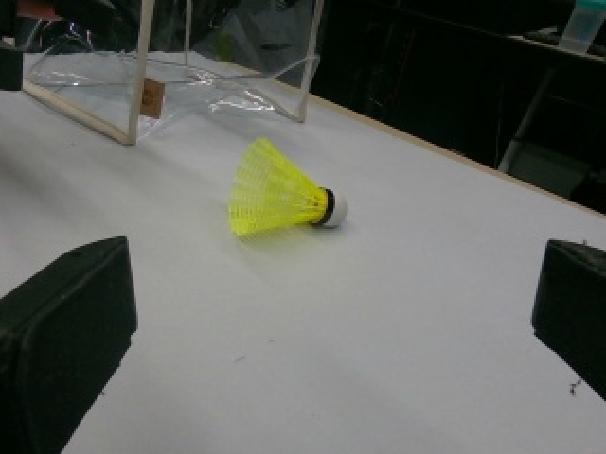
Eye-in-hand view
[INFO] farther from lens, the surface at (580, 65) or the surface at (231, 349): the surface at (580, 65)
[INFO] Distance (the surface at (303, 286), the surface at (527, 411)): 12.8 centimetres
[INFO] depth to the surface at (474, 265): 29.7 centimetres
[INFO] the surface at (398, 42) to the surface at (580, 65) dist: 83.4 centimetres
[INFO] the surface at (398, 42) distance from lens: 165.9 centimetres
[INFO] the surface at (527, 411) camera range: 19.6 centimetres
